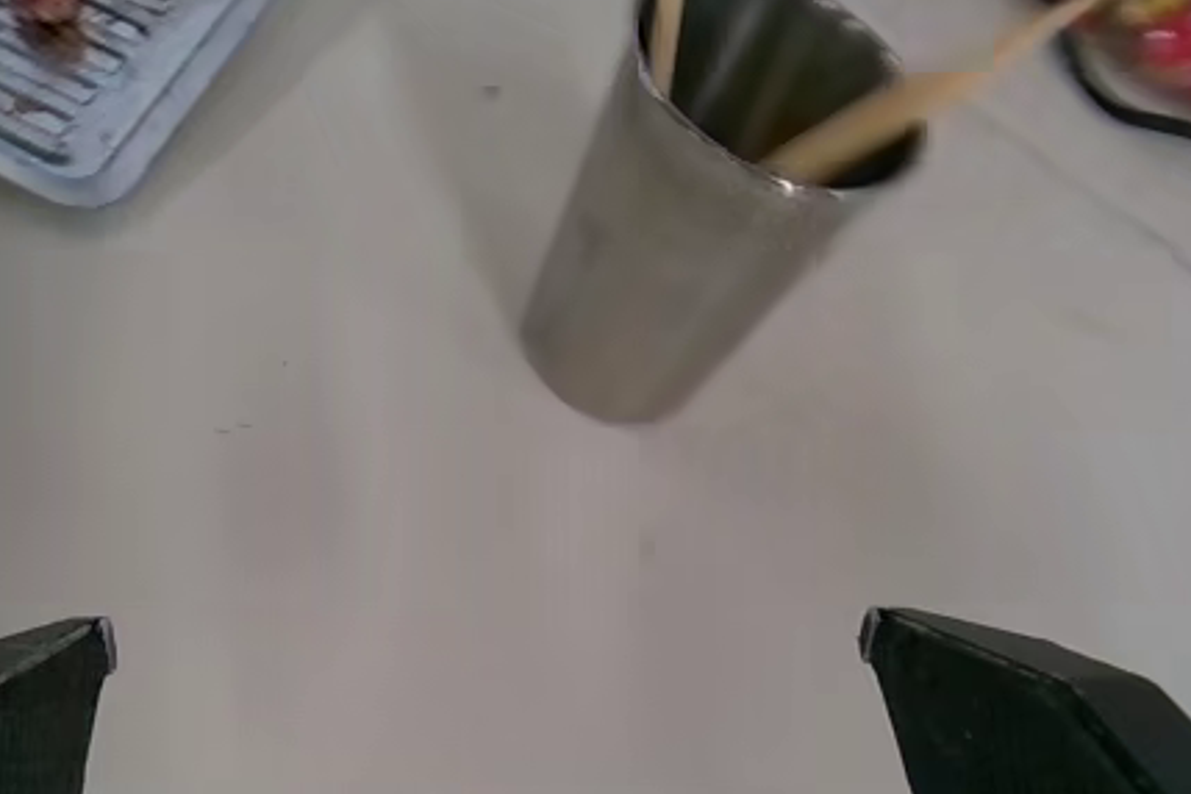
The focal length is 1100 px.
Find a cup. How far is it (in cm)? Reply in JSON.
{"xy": [678, 240], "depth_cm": 22.3}
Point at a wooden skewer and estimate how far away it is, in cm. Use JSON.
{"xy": [878, 117], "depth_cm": 21.5}
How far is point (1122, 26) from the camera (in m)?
0.426
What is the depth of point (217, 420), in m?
0.244
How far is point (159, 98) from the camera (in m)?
0.280
